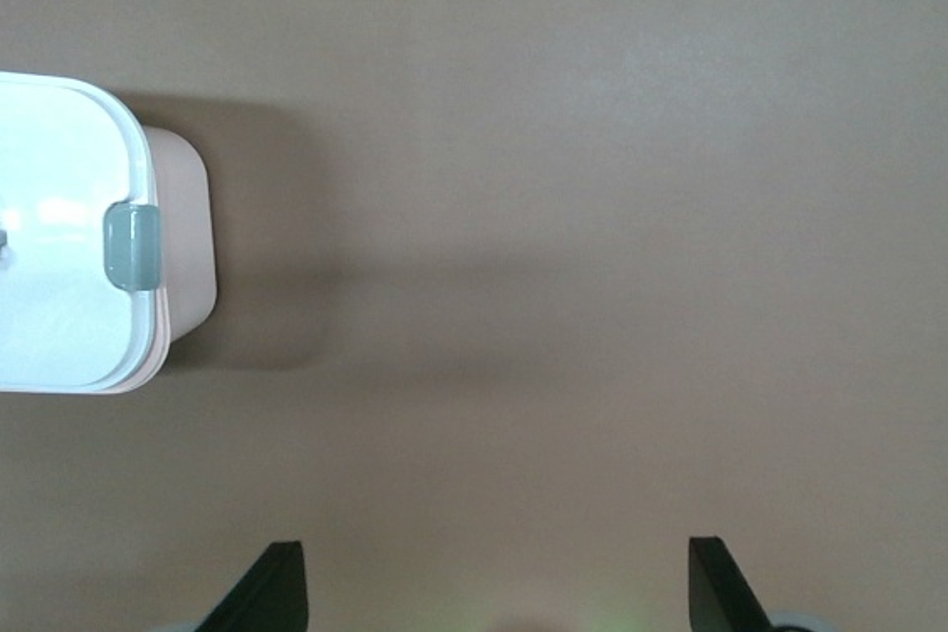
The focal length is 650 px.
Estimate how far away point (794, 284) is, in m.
0.636
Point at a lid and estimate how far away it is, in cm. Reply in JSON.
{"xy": [79, 217], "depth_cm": 47.9}
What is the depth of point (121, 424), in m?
0.695
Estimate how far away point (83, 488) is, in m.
0.714
